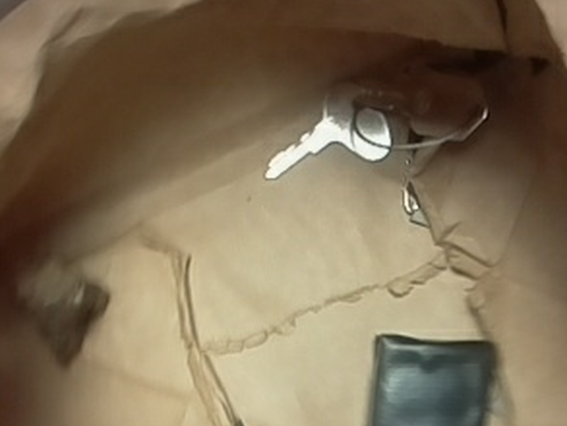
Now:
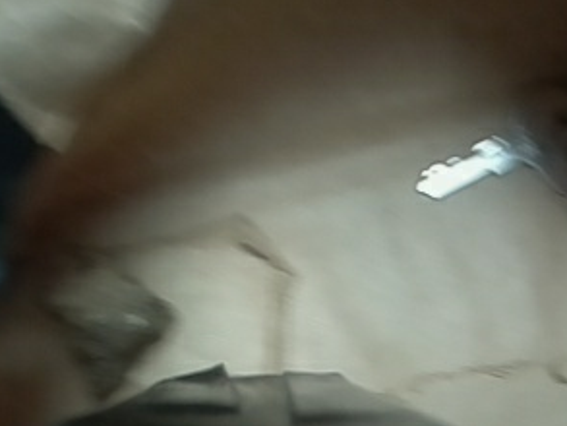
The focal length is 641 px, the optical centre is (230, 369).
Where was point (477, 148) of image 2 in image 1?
[302, 138]
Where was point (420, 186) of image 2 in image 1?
[267, 174]
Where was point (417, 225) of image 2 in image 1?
[268, 203]
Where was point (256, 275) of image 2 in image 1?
[161, 263]
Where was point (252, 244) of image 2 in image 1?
[153, 242]
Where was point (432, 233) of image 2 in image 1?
[282, 207]
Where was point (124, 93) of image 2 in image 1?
[35, 153]
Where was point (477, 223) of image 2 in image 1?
[312, 193]
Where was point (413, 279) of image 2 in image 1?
[274, 243]
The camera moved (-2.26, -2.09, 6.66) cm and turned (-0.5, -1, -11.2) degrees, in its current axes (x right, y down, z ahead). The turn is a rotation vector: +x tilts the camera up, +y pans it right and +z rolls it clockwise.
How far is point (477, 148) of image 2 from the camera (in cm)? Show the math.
Same point in image 1: (302, 138)
Lens distortion: small
Without the rotation = (302, 138) rotated by (0.5, 1, 11.2) degrees = (358, 151)
Parallax in x = 358 - 477 = -119 px
Pixels from centre = 358 - 230 = 128 px
Depth = (focal length * move right - pixels from centre * move ahead) / parallax = (641 * (-2.26) - 128 * 6.66) / (-119) = (-1448.66 - 852.48) / (-119) = -2301.14 / (-119) = 19.3 cm
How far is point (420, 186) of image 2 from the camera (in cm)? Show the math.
Same point in image 1: (267, 174)
Lens distortion: small
Without the rotation = (267, 174) rotated by (0.5, 1, 11.2) degrees = (316, 180)
Parallax in x = 316 - 420 = -104 px
Pixels from centre = 316 - 230 = 86 px
Depth = (focal length * move right - pixels from centre * move ahead) / parallax = (641 * (-2.26) - 86 * 6.66) / (-104) = (-1448.66 - 572.76) / (-104) = -2021.42 / (-104) = 19.4 cm
